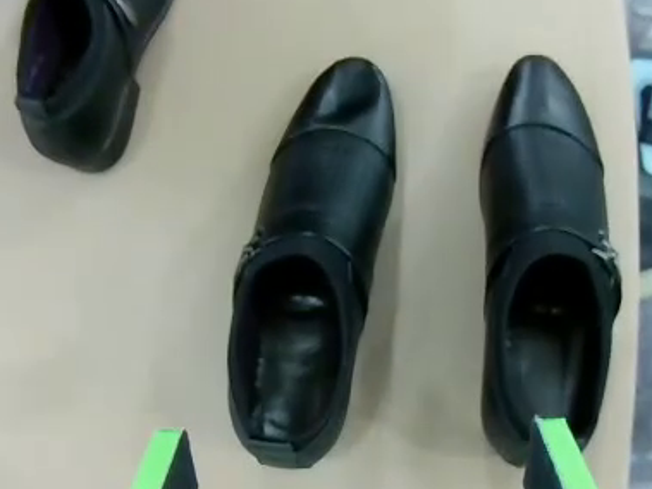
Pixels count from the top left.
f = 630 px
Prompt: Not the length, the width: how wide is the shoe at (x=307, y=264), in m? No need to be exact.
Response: Approximately 0.07 meters.

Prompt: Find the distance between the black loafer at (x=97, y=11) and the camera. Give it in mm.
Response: Its depth is about 385 millimeters.

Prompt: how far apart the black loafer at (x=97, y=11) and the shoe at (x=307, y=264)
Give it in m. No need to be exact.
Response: My estimate is 0.23 meters.

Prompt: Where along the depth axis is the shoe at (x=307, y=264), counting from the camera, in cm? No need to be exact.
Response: About 35 centimeters.

